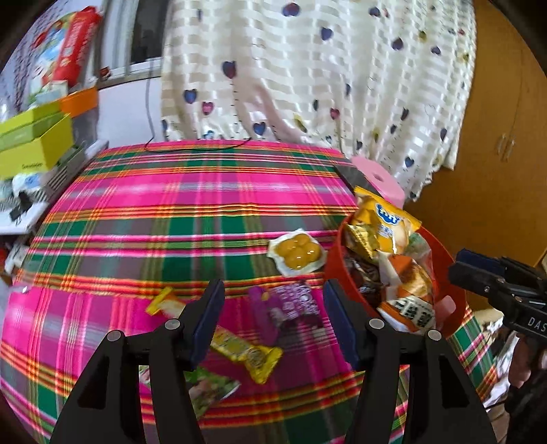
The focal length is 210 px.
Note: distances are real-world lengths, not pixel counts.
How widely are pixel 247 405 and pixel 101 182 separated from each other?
0.469 meters

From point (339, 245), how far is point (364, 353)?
165 millimetres

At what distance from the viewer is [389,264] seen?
0.648 feet

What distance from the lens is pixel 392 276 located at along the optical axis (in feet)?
0.608

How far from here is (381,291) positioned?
7.61 inches

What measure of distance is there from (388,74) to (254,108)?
1.768 ft

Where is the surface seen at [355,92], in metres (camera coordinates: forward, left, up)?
(0.616, -0.309, 0.510)

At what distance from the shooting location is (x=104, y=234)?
240mm

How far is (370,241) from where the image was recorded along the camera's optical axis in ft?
0.766

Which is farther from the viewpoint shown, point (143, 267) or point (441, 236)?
point (441, 236)

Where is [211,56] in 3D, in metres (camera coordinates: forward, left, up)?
(0.463, 0.187, 0.532)

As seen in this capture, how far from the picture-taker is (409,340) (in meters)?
0.064

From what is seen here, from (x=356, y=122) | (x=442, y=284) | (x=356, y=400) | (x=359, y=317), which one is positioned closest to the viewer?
(x=359, y=317)

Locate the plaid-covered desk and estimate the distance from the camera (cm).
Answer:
[191,212], 30.7 cm

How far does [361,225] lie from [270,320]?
0.159m

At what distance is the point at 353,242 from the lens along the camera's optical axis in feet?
0.796

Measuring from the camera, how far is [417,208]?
0.924 meters

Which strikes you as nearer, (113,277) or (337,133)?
(113,277)
